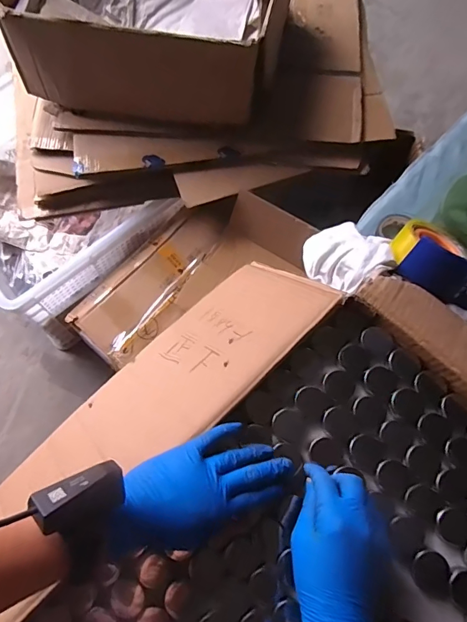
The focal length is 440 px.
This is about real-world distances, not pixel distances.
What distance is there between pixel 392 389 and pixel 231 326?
0.609 ft

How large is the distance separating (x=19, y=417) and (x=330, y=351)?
1.081 metres

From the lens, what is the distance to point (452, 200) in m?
0.687

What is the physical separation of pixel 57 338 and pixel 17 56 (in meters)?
0.722

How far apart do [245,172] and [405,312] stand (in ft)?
1.909

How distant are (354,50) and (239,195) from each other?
17.81 inches

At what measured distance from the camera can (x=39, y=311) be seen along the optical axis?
1030 millimetres

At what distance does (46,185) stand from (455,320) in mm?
849

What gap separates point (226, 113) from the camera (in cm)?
94.8

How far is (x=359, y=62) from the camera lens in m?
1.061

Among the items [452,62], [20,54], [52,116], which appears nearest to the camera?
[20,54]

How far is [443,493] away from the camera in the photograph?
465mm

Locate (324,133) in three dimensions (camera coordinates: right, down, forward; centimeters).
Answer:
(19.0, -37.9, 97.8)

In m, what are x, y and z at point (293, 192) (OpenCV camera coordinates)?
(0.132, -0.272, 1.042)

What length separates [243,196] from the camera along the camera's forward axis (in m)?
0.969

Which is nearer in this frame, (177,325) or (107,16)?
(177,325)

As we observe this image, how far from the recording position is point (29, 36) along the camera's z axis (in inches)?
31.92

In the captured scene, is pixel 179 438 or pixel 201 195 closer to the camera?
pixel 179 438

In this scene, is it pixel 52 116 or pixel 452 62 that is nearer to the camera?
pixel 52 116

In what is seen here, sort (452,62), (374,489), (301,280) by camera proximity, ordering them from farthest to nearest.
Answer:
(452,62) > (301,280) > (374,489)

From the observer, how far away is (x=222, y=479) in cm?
41.0

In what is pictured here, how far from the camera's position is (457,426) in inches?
19.28

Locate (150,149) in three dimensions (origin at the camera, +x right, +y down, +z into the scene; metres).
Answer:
(-0.186, -0.352, 0.961)
